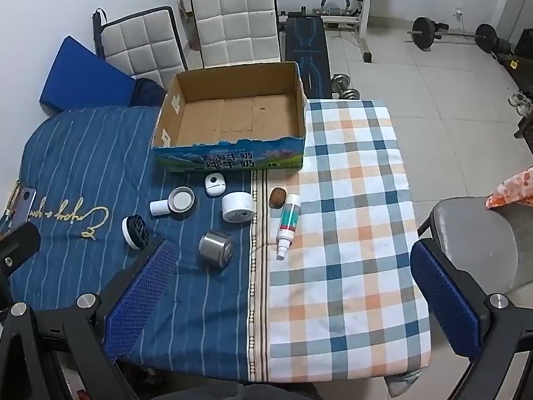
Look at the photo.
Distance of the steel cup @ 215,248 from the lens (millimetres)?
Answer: ~503 mm
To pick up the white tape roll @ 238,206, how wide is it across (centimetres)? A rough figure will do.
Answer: ~7 cm
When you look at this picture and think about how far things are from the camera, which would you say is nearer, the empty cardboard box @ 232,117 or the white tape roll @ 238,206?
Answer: the white tape roll
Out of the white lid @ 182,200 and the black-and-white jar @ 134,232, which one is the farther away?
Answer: the white lid
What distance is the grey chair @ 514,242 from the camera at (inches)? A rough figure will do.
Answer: ~32 in
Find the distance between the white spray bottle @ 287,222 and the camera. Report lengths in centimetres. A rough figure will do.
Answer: ~57 cm
